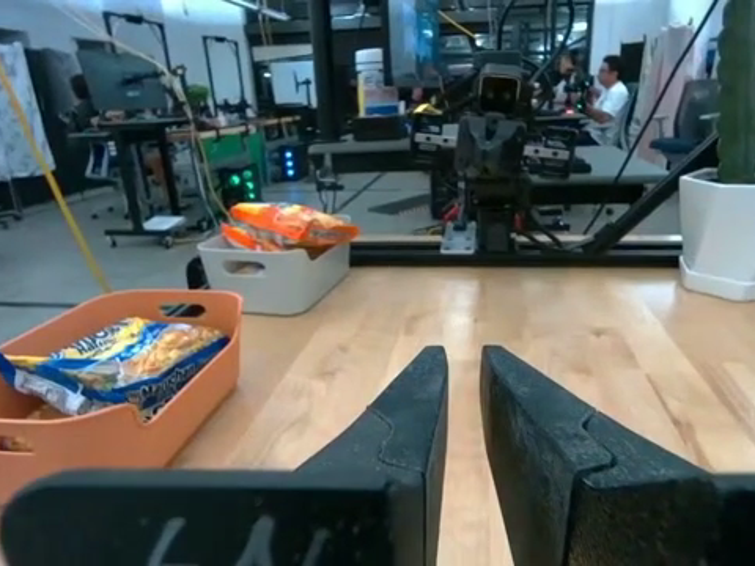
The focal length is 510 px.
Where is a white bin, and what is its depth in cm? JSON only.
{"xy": [282, 282], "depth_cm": 59.2}
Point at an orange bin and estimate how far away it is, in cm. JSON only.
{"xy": [107, 437], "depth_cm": 29.6}
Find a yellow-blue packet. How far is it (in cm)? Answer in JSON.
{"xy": [128, 363], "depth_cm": 36.8}
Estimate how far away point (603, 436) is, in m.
0.067
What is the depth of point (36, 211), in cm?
542.4
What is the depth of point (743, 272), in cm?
59.1
